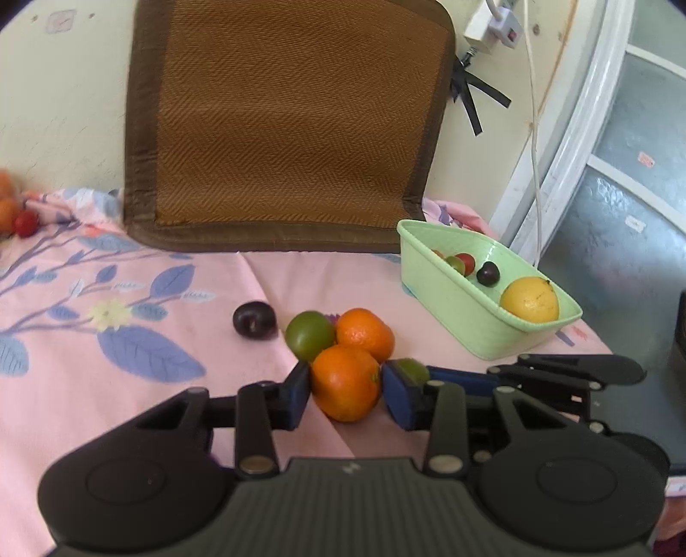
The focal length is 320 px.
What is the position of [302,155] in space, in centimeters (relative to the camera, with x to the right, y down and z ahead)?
(-5.4, -15.9, 33.7)

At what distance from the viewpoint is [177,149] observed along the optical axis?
271 millimetres

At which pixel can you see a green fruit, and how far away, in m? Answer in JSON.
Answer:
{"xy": [309, 334], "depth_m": 0.177}

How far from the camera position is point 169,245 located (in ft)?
0.814

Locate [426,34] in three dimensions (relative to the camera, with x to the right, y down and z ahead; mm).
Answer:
(95, -324, 292)

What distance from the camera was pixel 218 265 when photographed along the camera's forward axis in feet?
0.812

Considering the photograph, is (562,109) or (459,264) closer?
(459,264)

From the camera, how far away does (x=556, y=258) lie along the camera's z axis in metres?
0.527

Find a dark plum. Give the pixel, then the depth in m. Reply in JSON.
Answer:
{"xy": [253, 320], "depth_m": 0.181}

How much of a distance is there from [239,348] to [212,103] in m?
0.248

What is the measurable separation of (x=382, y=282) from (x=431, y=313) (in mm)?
55

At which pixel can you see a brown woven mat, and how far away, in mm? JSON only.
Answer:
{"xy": [291, 120], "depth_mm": 304}

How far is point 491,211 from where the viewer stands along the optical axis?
60.8cm

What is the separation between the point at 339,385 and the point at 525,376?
107mm

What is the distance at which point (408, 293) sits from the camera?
0.302m

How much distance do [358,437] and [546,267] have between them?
1.854 feet

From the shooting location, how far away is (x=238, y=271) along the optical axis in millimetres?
248

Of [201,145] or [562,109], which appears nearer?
[201,145]

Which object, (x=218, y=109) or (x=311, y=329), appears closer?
(x=311, y=329)

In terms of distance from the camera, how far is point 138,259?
0.219m
